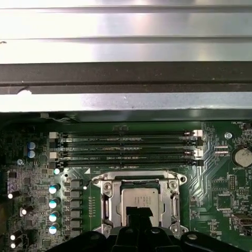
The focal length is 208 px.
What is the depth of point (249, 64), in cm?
8.0
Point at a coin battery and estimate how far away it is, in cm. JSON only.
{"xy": [241, 156], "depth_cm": 22.2}
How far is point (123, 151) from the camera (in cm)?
22.5
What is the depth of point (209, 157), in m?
0.23
